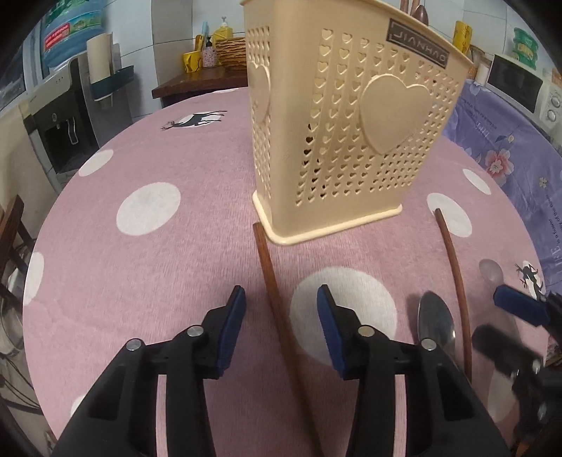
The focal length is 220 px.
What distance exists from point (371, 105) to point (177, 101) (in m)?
0.81

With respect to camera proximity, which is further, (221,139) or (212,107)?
(212,107)

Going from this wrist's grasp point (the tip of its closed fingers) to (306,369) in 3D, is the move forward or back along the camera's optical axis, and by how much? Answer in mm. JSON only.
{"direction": "back", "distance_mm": 27}

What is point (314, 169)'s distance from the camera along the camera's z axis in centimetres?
11.0

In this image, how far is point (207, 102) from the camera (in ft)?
1.17

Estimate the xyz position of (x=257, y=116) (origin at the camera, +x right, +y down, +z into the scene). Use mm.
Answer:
(-14, -67, 109)

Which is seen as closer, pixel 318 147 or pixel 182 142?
pixel 318 147

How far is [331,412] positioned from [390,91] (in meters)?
0.17

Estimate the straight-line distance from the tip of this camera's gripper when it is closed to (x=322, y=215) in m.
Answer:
0.06

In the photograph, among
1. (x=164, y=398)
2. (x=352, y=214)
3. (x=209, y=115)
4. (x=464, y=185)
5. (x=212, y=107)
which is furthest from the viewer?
(x=212, y=107)

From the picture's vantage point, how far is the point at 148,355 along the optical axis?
65 millimetres

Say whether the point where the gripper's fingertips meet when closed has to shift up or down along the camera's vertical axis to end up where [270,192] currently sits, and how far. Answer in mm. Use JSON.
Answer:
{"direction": "up", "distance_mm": 61}

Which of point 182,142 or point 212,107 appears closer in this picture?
point 182,142

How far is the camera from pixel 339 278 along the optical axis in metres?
0.14

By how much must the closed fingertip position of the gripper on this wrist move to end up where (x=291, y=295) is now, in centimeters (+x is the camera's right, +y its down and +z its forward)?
(0.6, 0.2, 0.2)

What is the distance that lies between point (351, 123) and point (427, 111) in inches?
2.35

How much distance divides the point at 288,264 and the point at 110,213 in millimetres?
182

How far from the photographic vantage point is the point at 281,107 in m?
0.08

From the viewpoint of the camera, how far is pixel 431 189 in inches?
8.51

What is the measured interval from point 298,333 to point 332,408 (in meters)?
0.05

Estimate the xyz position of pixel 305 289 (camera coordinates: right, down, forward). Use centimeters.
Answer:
(1.5, 3.4, 13.5)

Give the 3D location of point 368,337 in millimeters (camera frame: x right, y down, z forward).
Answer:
(34, 40, 73)

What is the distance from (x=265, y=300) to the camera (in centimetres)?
12.9

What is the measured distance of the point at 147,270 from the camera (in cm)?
13.4

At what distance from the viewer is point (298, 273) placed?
0.465ft

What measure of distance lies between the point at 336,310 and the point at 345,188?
0.254 feet

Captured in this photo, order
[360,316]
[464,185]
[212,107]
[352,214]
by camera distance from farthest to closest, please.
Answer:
[212,107] → [464,185] → [352,214] → [360,316]
